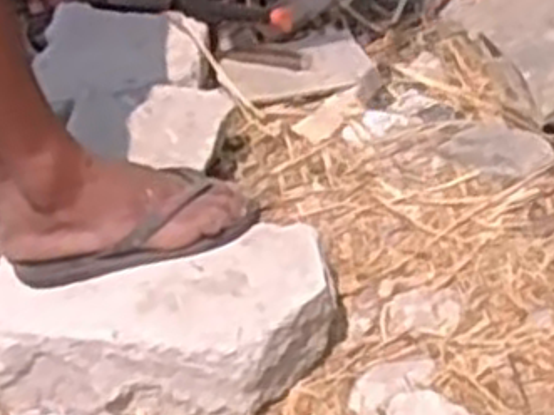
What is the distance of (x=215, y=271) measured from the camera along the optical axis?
1.07 metres

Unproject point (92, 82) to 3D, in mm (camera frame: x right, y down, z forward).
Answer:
(-216, -148, 1365)

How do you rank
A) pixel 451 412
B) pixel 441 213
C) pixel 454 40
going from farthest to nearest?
pixel 454 40
pixel 441 213
pixel 451 412

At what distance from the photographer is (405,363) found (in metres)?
1.09

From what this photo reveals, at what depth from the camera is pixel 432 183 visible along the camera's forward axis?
1.33 meters

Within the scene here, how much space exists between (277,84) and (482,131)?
0.28 metres

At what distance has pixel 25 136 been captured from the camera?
3.338 feet

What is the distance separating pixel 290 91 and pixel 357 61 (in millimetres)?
108

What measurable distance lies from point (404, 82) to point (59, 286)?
0.60m

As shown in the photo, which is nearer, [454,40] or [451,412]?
[451,412]

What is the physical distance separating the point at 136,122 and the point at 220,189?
0.687 feet

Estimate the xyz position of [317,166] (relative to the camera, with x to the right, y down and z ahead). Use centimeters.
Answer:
(4.9, -4.9, 136.9)

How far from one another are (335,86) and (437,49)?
0.16 meters

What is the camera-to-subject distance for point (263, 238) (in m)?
1.10

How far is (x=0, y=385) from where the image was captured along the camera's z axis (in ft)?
3.47

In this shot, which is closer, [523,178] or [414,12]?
[523,178]

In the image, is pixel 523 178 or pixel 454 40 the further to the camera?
pixel 454 40

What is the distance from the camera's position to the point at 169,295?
41.19 inches

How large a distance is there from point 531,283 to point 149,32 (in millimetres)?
612

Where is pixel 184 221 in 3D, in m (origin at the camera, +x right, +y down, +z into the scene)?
(-0.086, 0.013, 1.086)

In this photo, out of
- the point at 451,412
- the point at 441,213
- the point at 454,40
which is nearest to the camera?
the point at 451,412

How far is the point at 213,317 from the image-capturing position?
1017 millimetres

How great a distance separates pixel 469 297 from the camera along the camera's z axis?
1.16 m
